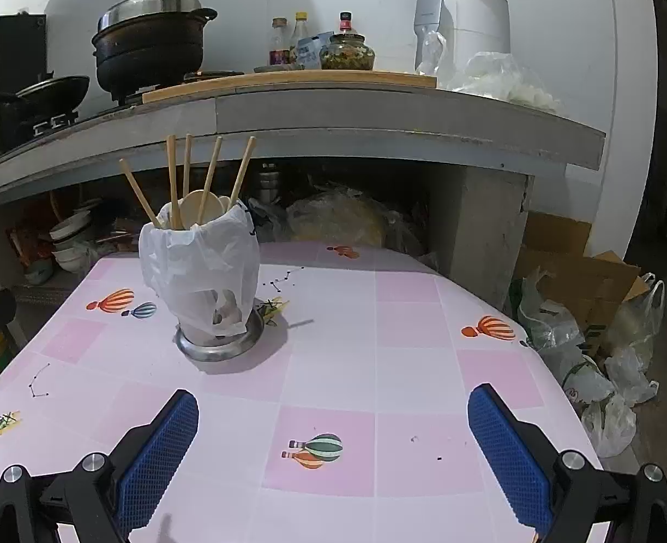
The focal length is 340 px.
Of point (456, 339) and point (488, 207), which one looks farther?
point (488, 207)

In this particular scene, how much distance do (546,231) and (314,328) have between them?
39.65 inches

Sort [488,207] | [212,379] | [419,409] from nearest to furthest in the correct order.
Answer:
[419,409]
[212,379]
[488,207]

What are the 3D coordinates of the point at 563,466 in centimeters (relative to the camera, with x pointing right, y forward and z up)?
(5.7, 5.8, -4.7)

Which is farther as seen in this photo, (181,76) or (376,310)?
(181,76)

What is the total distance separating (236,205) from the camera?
0.343m

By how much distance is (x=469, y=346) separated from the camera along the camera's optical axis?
400 mm

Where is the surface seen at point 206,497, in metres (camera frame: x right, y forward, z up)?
(-0.111, 0.227, -0.193)

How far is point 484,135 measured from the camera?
41.6 cm

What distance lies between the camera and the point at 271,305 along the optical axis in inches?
18.83

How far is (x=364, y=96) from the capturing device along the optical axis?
408mm

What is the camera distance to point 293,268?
1.849ft

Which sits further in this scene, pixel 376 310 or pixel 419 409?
pixel 376 310

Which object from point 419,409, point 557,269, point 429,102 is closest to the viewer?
point 419,409

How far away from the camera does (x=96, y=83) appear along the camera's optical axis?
0.864 m

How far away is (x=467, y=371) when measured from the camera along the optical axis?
36.1 cm

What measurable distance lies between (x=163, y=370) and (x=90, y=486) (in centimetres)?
35.0

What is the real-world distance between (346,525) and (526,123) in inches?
21.09

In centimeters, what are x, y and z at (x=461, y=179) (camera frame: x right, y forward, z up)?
(21.2, 51.7, 15.5)

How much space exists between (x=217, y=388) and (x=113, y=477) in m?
0.302

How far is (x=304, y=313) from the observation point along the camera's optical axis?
46.2 centimetres

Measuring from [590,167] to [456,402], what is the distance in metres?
0.439

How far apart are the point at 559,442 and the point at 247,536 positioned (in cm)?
31.8
